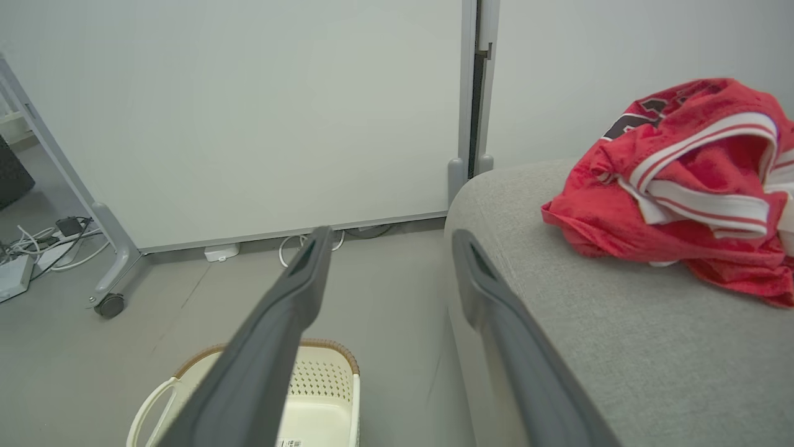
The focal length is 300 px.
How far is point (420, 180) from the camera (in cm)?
81.8
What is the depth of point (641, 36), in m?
0.637
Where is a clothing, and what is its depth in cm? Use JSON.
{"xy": [620, 212], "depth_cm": 25.8}
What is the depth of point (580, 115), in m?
0.741
